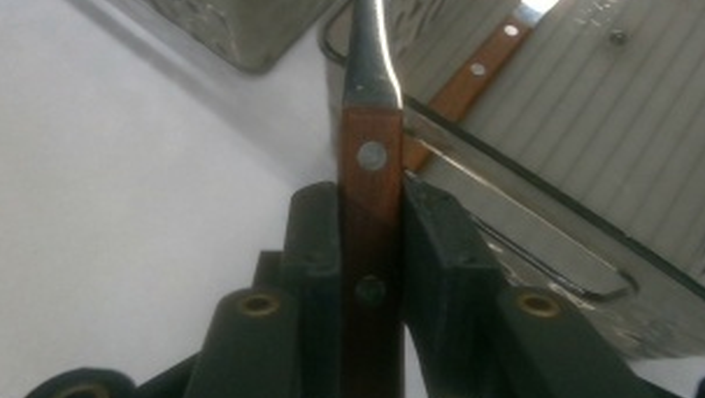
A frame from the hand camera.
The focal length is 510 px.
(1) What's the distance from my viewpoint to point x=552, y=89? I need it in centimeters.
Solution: 23.6 cm
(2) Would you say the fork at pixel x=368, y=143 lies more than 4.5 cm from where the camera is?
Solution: yes
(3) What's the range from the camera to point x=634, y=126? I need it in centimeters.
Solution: 23.1 cm
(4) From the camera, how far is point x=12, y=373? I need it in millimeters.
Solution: 188 mm
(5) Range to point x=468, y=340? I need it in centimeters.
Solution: 7.3 cm
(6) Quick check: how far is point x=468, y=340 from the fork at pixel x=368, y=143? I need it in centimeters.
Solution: 3.5 cm
